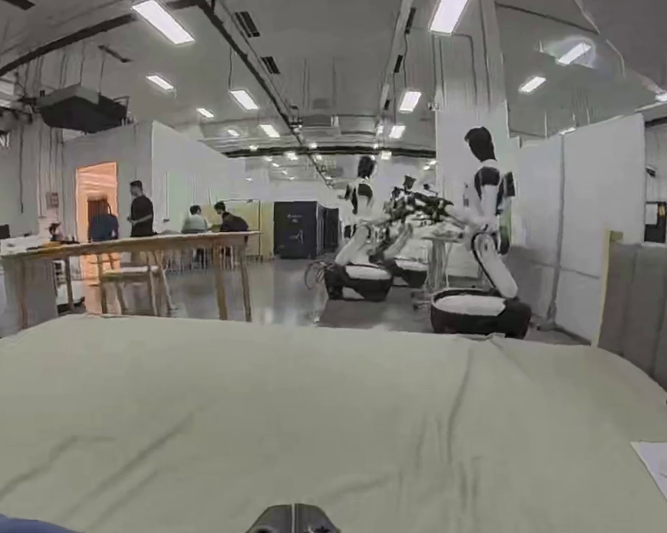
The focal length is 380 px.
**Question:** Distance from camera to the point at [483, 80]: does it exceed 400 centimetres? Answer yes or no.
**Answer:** yes

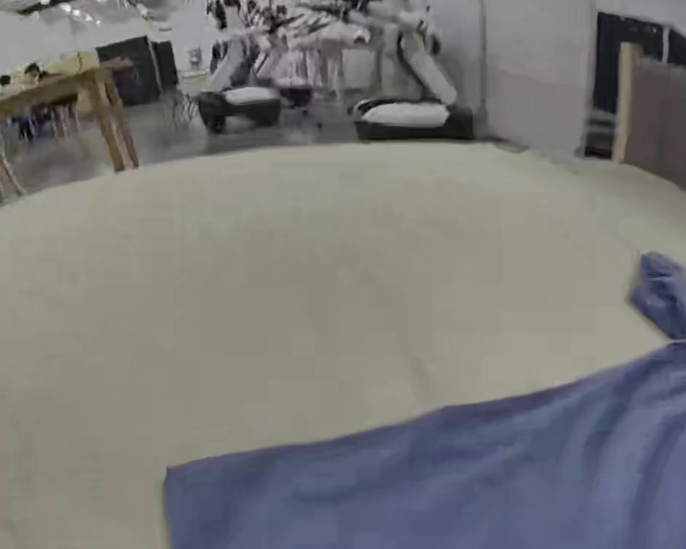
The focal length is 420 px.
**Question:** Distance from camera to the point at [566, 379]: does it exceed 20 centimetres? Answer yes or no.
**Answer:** yes

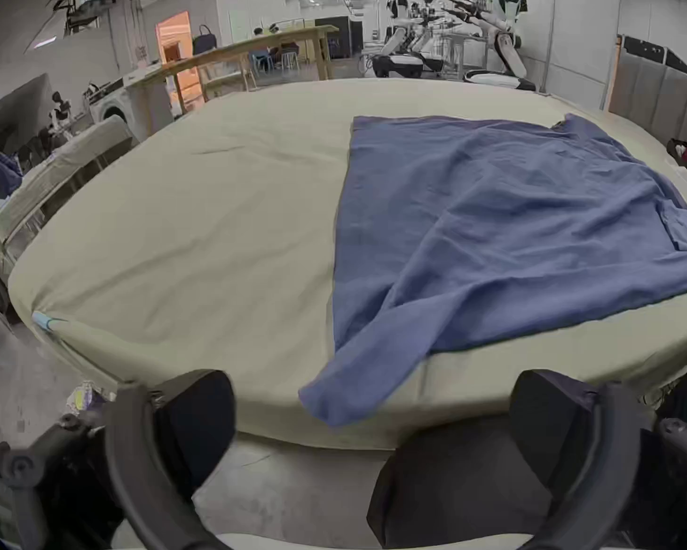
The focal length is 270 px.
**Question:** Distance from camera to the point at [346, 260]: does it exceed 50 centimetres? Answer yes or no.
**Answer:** no

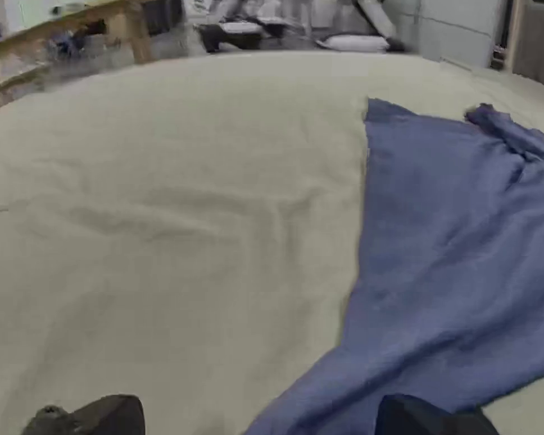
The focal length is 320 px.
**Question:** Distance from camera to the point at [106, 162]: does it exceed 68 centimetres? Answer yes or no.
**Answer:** no

